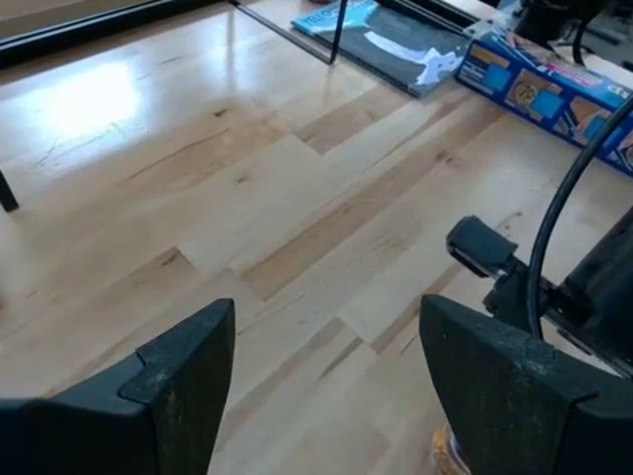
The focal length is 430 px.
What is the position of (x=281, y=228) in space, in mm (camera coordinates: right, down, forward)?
(-31, -8, 382)

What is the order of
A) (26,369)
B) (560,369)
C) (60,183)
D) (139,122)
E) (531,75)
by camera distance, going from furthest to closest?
(531,75) → (139,122) → (60,183) → (26,369) → (560,369)

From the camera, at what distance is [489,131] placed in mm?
525

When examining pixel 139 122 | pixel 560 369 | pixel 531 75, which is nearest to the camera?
pixel 560 369

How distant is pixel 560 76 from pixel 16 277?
0.582 meters

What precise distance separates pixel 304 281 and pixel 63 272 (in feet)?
0.618

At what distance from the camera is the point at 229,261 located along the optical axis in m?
0.352

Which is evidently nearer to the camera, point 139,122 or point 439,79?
point 139,122

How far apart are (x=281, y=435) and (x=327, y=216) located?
0.195m

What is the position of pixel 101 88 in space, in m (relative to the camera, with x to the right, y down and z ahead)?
(-0.238, -0.164, 0.460)

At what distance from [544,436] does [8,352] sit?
1.065ft

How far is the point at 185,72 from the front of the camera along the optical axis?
0.503 m

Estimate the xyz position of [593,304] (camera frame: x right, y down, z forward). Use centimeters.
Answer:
(11.9, 2.9, 19.6)

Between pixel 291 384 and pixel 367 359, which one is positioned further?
pixel 367 359

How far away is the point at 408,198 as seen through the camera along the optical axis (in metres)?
0.432

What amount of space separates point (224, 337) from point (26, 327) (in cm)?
27.3

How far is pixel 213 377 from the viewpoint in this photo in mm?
84

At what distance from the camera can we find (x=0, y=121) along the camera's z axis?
15.98 inches

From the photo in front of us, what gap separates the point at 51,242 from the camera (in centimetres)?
33.3

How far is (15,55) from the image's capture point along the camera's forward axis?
46.6cm

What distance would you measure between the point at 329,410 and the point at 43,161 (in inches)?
13.23

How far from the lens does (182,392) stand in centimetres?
6.7

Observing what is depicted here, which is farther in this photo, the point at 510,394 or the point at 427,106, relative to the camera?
the point at 427,106
